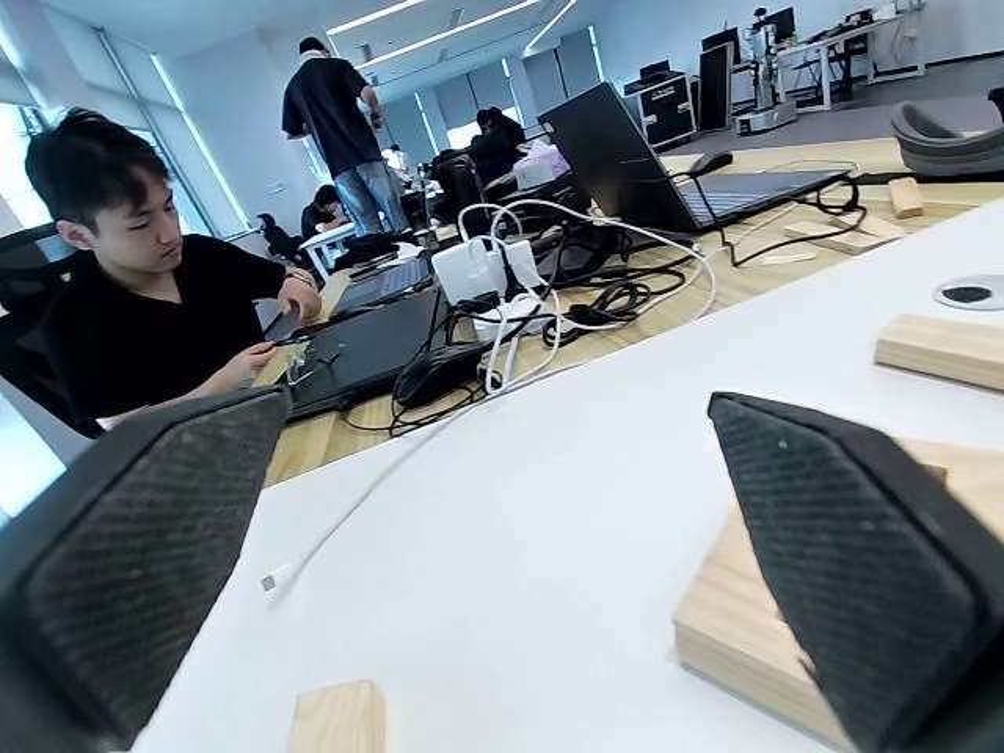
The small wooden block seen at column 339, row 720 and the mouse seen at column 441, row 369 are 33.9 centimetres apart.
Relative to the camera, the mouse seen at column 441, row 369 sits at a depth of 50.0 centimetres.
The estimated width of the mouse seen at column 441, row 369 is 5.1 centimetres.
